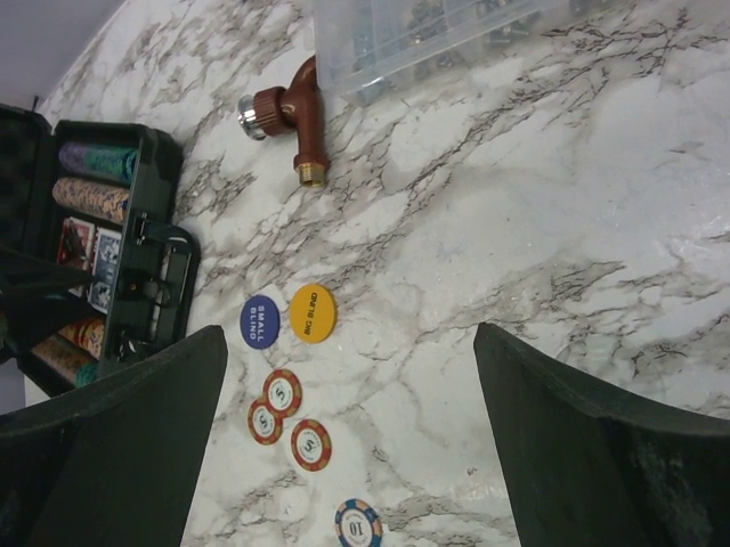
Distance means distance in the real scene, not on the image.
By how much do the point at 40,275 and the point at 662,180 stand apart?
1.723 ft

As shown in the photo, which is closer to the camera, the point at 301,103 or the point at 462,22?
the point at 462,22

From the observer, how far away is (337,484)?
0.340 metres

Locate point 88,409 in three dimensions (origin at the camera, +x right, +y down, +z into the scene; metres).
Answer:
(-0.051, 0.024, 0.080)

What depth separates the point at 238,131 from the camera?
0.431 metres

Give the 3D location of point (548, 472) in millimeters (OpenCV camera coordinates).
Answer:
(36, 40, 90)

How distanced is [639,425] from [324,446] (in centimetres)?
31.1

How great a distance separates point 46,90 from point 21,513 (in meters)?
0.853

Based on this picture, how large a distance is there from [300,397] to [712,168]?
0.310 meters

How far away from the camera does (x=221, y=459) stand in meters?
0.415

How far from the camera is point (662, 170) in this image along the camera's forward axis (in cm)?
23.6

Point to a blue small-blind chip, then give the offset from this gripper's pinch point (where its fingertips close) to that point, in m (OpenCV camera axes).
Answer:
(260, 320), offset (-0.088, 0.020, 0.243)

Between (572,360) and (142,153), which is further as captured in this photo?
(142,153)

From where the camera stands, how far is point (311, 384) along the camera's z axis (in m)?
0.361

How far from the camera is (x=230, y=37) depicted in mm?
449

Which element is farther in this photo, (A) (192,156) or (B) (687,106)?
(A) (192,156)

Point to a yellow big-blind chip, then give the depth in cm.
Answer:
(314,313), 35.8 cm

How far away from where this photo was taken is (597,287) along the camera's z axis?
0.250 m

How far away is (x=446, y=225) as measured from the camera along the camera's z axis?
30.4 cm
